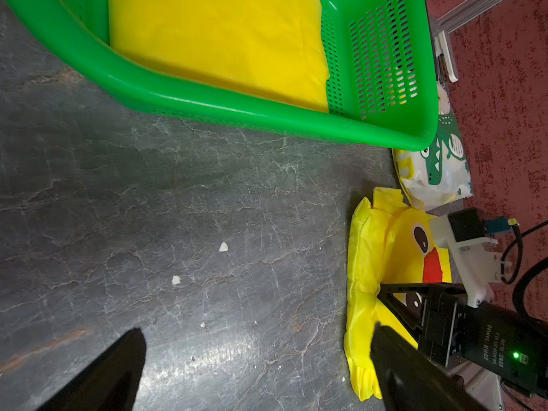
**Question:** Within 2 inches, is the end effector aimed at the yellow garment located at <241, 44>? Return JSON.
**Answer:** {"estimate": false}

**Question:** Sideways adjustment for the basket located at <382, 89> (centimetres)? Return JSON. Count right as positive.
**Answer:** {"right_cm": 16.4}

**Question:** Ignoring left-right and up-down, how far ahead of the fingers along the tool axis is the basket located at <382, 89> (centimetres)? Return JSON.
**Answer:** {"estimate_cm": 28.4}

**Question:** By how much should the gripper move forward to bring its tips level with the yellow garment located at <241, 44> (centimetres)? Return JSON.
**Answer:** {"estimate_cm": 19.9}

